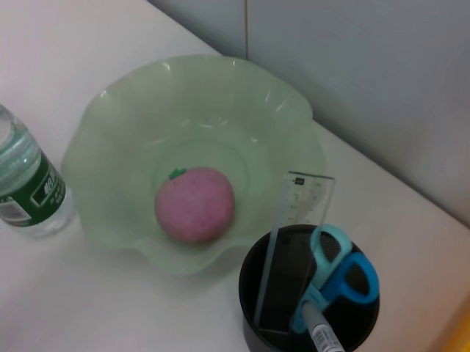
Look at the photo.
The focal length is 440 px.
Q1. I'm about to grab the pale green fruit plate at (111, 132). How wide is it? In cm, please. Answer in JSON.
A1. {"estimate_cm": 21.6}

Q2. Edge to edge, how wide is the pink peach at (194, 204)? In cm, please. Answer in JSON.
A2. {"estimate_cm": 6.6}

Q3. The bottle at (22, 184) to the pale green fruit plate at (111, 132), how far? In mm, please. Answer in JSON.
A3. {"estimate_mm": 99}

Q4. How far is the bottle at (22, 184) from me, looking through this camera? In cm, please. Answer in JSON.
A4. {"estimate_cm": 32.9}

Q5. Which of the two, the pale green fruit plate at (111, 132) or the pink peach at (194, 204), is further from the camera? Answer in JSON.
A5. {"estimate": "pale green fruit plate"}

